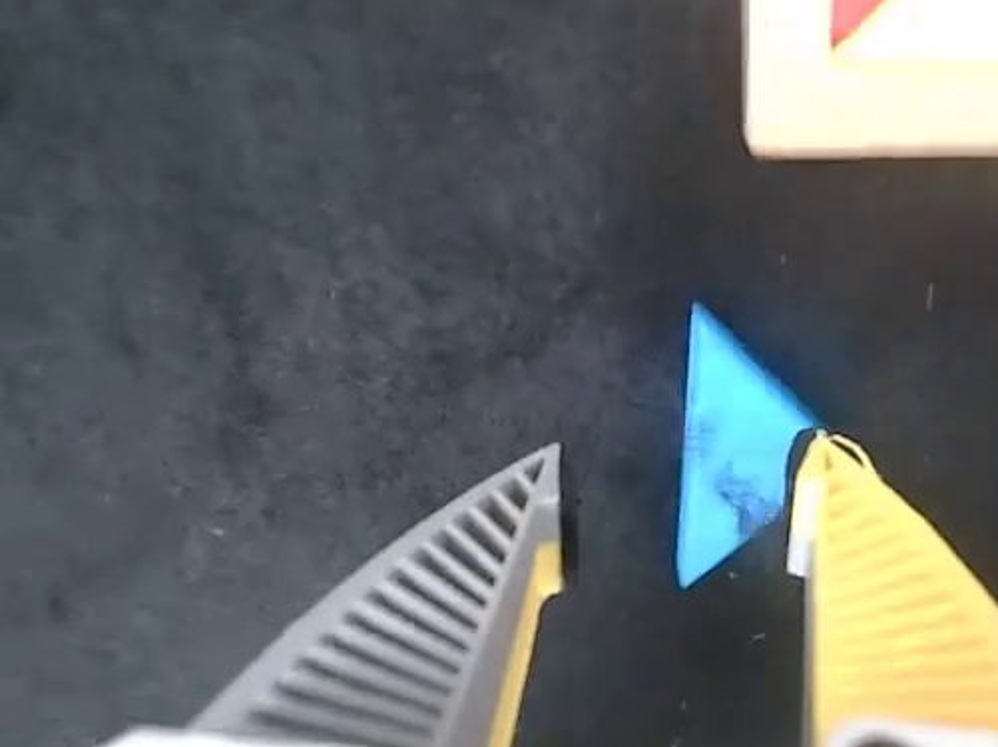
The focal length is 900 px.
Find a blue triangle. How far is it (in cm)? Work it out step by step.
Location: (728, 429)
Edges: (682, 445), (792, 451)
Apparent size = √((792 - 682)² + (451 - 445)²) = 110 px
Physical size ≈ 1.8 cm
Depth = focal length × physical size / apparent size = 900 × 1.8 / 110 = 14.7 cm
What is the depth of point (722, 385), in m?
0.143
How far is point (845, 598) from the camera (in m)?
0.097
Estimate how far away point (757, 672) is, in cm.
17.2
